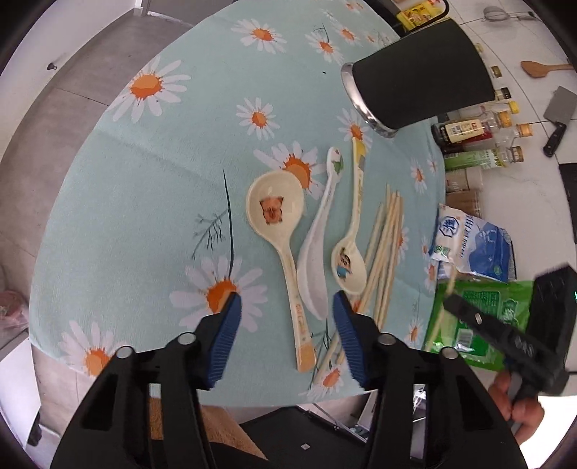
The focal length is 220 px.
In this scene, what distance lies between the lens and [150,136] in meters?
0.108

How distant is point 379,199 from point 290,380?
201 mm

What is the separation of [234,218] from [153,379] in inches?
4.11

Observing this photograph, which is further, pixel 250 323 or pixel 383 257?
pixel 383 257

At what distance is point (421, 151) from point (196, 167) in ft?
1.185

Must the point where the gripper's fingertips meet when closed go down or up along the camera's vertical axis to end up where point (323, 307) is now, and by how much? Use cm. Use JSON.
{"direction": "down", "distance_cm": 2.0}

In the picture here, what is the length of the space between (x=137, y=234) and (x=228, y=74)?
0.447 feet

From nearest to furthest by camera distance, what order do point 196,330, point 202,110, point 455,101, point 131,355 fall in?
point 131,355
point 196,330
point 202,110
point 455,101

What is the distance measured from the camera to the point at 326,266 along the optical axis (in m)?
0.182

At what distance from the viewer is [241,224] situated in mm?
142

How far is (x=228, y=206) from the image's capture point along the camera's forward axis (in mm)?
137

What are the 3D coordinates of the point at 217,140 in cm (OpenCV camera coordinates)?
(-4.8, -6.7, 13.2)

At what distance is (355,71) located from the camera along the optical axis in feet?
0.661

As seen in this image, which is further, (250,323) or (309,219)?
(309,219)

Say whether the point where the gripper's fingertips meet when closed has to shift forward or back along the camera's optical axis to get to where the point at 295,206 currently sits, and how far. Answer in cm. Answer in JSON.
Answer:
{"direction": "forward", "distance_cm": 2.5}

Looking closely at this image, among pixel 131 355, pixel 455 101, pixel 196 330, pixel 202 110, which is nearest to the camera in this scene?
pixel 131 355

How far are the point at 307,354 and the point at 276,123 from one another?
0.602ft

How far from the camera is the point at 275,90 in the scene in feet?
0.519

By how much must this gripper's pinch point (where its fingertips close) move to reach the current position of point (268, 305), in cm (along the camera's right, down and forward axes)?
(-1.4, 1.0, 2.0)

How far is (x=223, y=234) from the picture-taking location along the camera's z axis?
135 mm

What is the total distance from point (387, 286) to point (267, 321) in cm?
14.7

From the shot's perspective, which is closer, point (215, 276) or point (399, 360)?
point (399, 360)

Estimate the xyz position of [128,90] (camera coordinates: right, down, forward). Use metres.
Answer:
(-0.109, -0.102, 0.094)

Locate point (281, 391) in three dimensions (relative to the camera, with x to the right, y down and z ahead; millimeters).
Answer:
(-7, 123, 153)

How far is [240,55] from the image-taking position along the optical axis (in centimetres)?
14.0

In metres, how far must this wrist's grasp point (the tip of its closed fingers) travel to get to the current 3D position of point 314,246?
0.053

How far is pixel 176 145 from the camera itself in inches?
4.62
